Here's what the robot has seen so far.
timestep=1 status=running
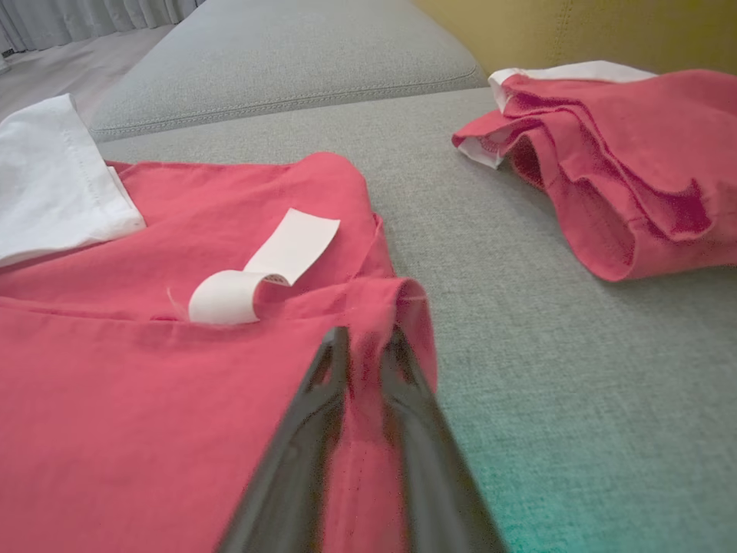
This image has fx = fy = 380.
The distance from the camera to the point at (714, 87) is 0.179m.
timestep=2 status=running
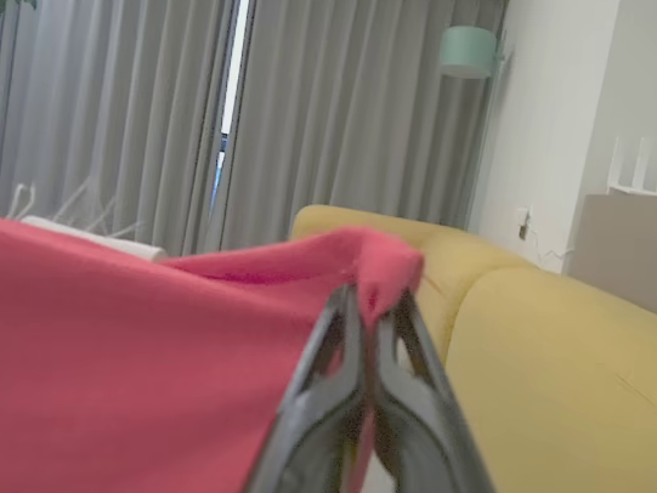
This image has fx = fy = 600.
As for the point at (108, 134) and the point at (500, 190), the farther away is the point at (108, 134).
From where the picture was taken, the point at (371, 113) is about 3.582m away.
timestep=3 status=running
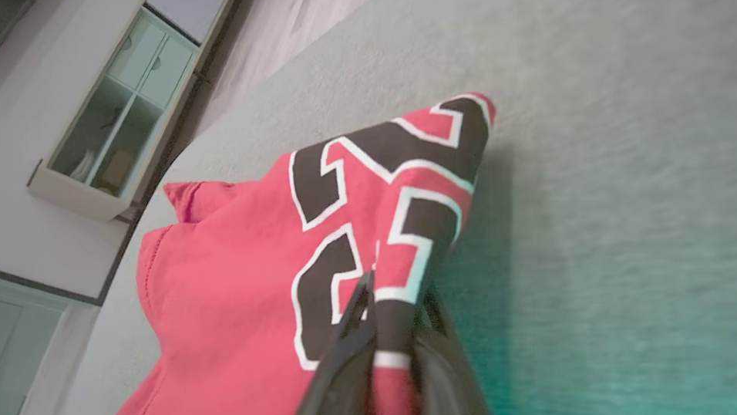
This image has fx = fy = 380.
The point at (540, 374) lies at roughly 0.095m from the camera.
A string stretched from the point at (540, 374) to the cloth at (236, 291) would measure 0.118m.
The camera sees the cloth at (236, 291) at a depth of 0.155m.
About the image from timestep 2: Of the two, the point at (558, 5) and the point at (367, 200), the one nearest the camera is the point at (558, 5).
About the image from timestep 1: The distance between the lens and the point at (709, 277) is 0.152m.
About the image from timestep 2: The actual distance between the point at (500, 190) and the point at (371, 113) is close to 1.147m.
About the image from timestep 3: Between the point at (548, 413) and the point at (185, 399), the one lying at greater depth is the point at (185, 399).
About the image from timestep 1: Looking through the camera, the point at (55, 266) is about 0.152m away.
